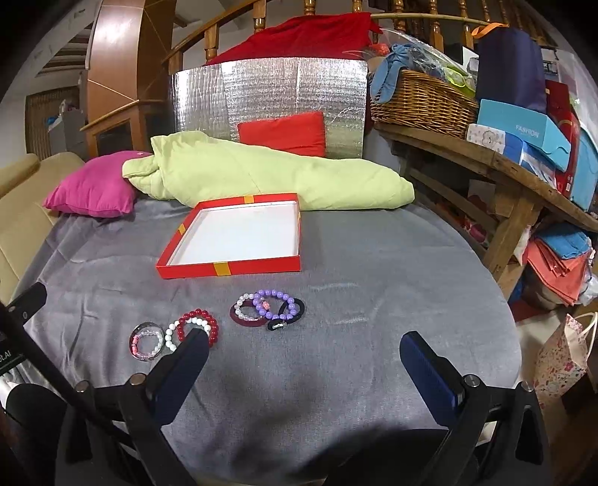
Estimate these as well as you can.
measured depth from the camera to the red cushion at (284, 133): 36.9 inches
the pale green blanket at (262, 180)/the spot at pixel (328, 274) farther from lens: the pale green blanket at (262, 180)
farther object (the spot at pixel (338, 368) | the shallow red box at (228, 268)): the shallow red box at (228, 268)
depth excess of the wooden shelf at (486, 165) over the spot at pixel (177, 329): 3.6 inches
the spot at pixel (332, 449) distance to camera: 6.9 inches
